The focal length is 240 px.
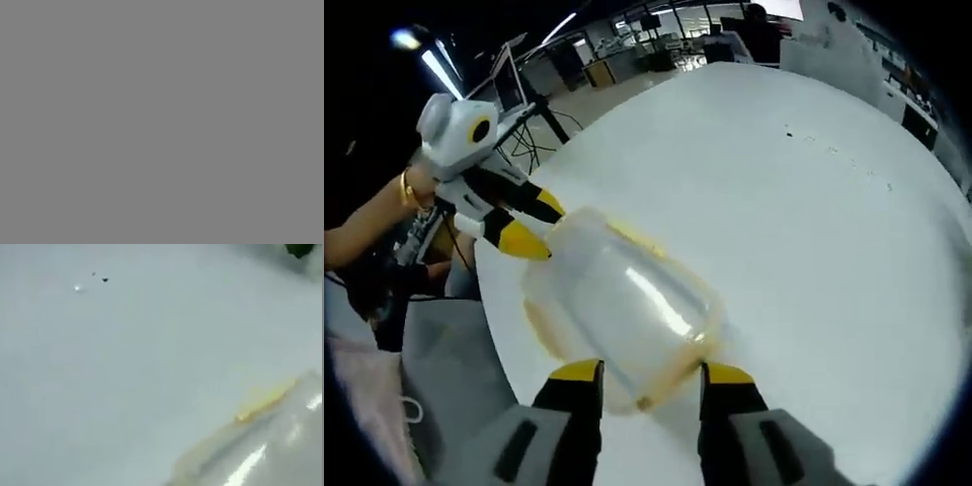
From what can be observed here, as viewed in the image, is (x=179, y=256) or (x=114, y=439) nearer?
(x=114, y=439)

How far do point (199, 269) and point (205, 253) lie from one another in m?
0.11

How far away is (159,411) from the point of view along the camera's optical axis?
0.757 feet

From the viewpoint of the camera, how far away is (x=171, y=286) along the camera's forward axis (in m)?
0.40

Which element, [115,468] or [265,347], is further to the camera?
[265,347]

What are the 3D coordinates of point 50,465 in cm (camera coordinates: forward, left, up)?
(18.5, 10.3, -8.0)

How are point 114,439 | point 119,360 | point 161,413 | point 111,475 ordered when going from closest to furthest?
1. point 111,475
2. point 114,439
3. point 161,413
4. point 119,360

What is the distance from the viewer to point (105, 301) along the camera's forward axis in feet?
1.15

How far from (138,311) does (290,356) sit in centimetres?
22.5

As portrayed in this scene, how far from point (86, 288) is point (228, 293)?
0.803ft

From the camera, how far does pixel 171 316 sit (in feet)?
1.11

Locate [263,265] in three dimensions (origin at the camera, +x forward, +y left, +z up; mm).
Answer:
(562, -245, 274)

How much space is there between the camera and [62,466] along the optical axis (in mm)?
185

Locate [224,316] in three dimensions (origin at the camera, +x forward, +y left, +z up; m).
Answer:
(0.354, -0.092, 0.075)

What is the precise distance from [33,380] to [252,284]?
42.7 cm

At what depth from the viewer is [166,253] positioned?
510mm

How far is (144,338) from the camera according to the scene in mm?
301

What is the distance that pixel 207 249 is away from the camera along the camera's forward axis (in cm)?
57.3

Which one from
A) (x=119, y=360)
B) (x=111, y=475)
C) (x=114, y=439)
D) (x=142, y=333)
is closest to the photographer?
(x=111, y=475)

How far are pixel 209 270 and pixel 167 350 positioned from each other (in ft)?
0.87

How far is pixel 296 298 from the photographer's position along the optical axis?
1.490 feet

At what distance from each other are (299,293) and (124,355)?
17.05 inches

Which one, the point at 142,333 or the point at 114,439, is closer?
the point at 114,439
